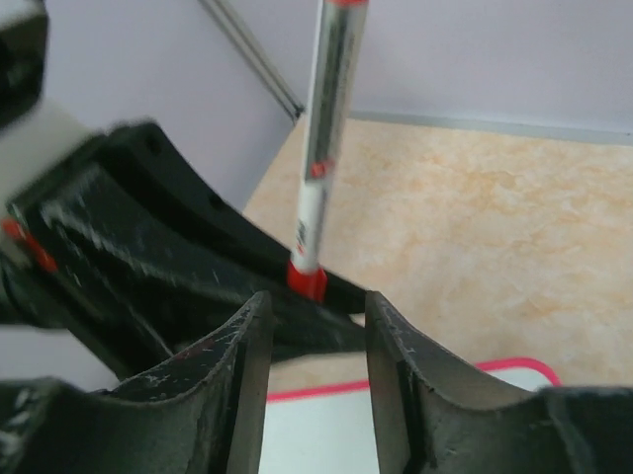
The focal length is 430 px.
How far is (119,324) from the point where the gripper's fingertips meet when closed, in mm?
71

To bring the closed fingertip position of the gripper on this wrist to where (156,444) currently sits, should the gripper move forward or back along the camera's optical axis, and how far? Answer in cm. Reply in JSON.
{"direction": "back", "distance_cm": 9.9}

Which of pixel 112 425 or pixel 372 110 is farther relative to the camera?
pixel 372 110

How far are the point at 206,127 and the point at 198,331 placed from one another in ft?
2.347

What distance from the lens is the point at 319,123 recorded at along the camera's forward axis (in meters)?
0.109

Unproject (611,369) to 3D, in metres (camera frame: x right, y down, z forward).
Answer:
(0.316, 0.142, 0.440)

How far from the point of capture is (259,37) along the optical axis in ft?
2.637

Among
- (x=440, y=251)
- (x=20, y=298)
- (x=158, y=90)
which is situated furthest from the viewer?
(x=158, y=90)

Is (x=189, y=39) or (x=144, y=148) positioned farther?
(x=189, y=39)

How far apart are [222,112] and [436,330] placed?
0.574 metres

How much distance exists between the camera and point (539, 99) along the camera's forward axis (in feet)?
1.935

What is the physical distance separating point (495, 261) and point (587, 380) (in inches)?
6.95

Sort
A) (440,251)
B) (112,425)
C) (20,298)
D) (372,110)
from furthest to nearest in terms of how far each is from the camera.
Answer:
(372,110)
(440,251)
(20,298)
(112,425)

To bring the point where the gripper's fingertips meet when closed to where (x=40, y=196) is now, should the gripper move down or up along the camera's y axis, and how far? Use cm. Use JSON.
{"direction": "up", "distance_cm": 3.4}

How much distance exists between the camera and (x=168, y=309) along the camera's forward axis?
0.518 ft

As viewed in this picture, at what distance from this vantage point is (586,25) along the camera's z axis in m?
0.465

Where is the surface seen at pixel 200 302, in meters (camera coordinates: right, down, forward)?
(-0.041, 0.023, 0.154)

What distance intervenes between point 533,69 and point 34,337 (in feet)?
2.743

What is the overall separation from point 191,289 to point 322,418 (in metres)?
0.241

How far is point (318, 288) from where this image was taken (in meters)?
0.170

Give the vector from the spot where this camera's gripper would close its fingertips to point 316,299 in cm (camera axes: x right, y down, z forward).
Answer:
(-0.1, 0.3, 2.2)

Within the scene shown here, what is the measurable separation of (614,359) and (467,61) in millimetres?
425

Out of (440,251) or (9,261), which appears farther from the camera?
(440,251)

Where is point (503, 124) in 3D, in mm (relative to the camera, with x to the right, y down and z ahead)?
(293, -175, 655)

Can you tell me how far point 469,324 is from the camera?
537mm

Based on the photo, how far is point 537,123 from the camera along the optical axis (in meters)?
0.625

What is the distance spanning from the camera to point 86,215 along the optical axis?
0.135 meters
